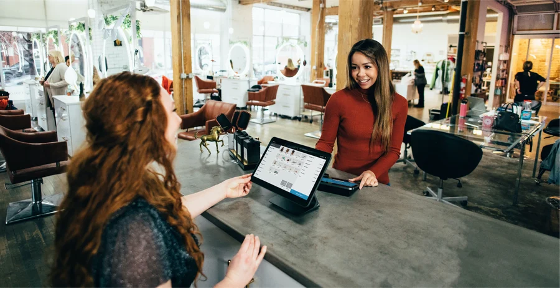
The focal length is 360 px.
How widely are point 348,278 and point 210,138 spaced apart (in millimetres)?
1632

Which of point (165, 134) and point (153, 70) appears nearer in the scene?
point (165, 134)

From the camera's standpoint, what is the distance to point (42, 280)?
2518 mm

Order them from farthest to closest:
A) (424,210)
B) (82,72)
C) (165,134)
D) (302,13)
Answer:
(302,13) > (82,72) > (424,210) > (165,134)

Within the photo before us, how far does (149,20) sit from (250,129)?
710 centimetres

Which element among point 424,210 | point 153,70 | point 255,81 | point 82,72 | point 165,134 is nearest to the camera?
point 165,134

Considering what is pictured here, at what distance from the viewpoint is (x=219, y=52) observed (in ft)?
45.8

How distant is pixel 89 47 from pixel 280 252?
6212 millimetres

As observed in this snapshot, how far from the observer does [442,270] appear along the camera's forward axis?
1.13 metres

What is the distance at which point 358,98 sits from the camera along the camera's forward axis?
7.02 ft

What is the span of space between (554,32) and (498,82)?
2436mm

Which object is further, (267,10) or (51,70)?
(267,10)

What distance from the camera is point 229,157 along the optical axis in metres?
2.44

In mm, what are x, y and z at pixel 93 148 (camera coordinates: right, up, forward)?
(-480, -12, 921)

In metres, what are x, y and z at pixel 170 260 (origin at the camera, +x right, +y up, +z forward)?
(-0.28, -0.30, 0.93)

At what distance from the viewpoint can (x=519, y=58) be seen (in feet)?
43.8

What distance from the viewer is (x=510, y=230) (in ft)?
4.52

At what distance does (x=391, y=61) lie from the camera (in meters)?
18.2

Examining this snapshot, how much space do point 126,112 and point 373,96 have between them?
1561 millimetres

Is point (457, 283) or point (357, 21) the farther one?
point (357, 21)

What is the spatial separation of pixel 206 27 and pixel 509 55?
1027cm

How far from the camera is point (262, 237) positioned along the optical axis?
133 cm

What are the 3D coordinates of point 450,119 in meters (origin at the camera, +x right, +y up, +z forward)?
(2.27, 0.33, 4.77)
